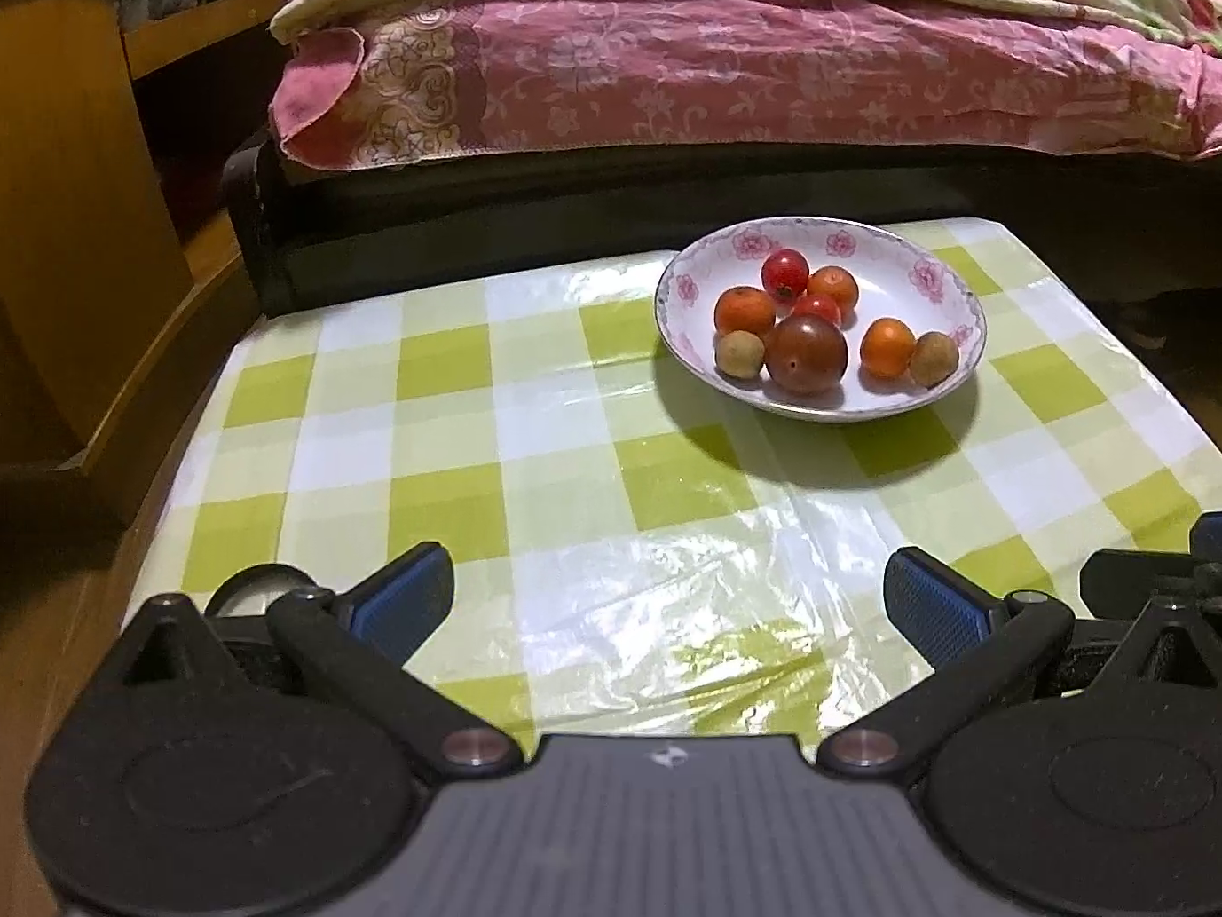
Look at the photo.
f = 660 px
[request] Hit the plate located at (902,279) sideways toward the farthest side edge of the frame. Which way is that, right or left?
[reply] Left.
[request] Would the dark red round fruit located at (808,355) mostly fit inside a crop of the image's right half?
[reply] Yes.
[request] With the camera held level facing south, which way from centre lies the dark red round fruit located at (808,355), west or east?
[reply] West.
